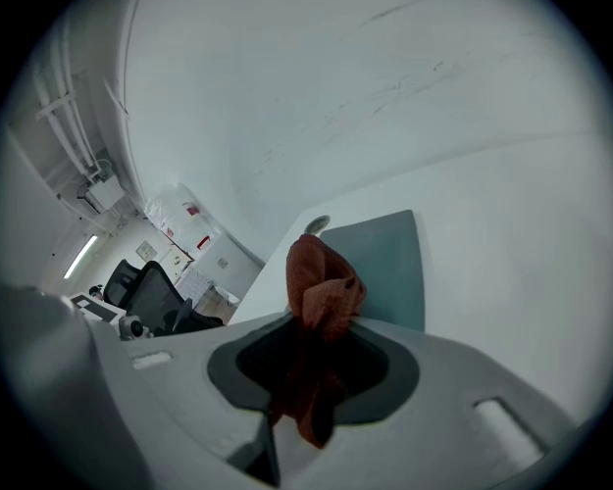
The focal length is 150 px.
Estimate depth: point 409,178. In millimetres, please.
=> 245 millimetres
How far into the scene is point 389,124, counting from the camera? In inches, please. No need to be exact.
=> 9 inches
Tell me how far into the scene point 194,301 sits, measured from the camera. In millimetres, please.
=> 2314 millimetres
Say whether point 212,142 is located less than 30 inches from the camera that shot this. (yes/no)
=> yes
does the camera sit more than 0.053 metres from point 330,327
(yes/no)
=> yes
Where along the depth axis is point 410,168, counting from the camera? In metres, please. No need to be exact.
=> 0.26 metres
